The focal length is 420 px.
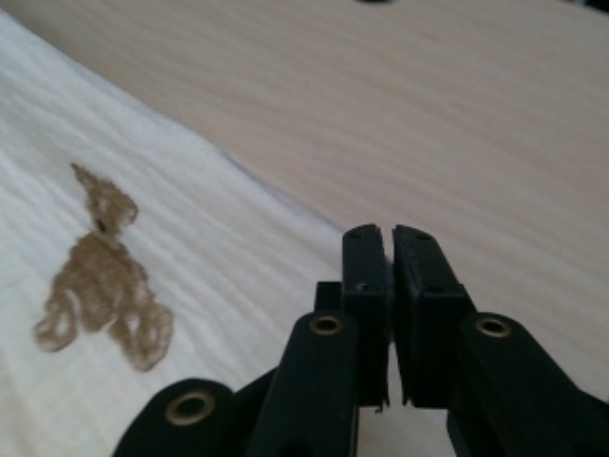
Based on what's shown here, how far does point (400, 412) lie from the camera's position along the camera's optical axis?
0.146m

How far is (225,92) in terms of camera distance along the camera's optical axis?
254 millimetres

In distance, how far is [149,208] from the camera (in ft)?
0.679

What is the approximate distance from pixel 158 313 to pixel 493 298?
0.140 meters

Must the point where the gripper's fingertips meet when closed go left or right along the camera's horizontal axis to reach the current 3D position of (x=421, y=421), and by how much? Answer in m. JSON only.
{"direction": "right", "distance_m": 0.022}

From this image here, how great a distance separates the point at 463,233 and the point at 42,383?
0.181 m

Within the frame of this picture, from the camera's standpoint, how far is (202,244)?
19.3cm

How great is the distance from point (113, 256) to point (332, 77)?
162 millimetres

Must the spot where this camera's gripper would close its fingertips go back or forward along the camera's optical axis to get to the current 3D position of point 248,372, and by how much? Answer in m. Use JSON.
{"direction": "forward", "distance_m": 0.048}

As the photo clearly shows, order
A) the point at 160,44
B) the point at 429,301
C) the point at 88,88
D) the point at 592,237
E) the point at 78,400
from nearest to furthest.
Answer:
the point at 429,301
the point at 78,400
the point at 592,237
the point at 88,88
the point at 160,44

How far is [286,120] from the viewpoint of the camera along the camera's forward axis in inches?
9.35

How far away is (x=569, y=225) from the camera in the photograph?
0.610 feet

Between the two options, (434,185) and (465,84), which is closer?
(434,185)

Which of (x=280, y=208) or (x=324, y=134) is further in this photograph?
(x=324, y=134)

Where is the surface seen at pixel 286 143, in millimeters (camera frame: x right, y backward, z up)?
(-9, -227, 46)

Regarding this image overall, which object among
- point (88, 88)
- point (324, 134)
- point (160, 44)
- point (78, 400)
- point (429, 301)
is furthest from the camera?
point (160, 44)

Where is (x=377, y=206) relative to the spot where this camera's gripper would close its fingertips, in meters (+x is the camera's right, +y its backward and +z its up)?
(0.016, -0.088, 0.017)

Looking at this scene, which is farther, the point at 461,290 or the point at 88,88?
the point at 88,88

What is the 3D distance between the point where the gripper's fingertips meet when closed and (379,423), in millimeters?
72

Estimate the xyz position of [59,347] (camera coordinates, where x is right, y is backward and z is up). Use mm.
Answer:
(-95, -170, -46)

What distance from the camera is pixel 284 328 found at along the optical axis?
0.168 m

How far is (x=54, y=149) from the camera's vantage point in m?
0.233

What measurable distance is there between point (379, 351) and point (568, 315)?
129 millimetres

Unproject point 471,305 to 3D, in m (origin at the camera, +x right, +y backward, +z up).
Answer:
(0.030, -0.072, -0.014)

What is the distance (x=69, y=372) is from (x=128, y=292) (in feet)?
0.117

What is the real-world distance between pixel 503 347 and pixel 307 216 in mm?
143

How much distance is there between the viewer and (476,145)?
21.9 cm
